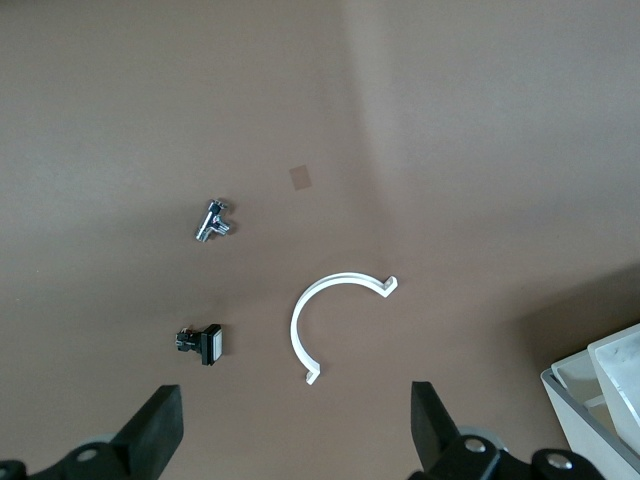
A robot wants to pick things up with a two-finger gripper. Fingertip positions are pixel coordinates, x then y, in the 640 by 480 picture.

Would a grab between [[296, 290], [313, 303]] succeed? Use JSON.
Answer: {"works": true}

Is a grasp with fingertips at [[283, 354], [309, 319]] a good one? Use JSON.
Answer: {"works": true}

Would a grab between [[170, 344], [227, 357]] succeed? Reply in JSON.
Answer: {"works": true}

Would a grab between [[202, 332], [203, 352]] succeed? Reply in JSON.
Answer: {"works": false, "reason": "too_narrow"}

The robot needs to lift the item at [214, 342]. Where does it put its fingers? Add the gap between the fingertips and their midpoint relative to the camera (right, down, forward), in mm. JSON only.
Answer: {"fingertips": [[201, 367], [203, 315]], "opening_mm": 83, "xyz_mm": [-176, 142, 564]}

